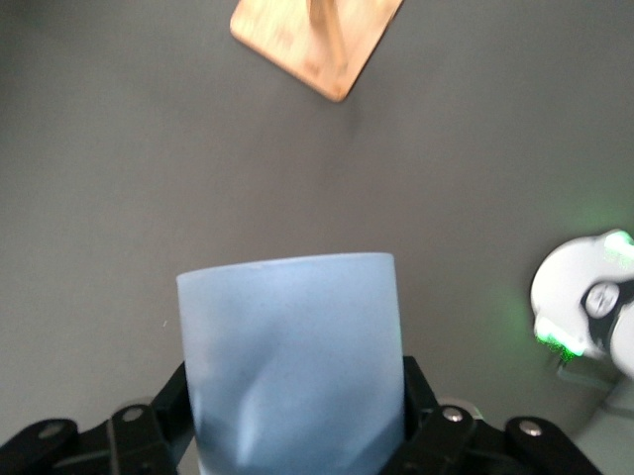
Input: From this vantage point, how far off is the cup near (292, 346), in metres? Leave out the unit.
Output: 0.101
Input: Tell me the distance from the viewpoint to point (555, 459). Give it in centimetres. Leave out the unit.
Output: 9.0
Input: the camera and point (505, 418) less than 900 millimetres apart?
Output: Yes
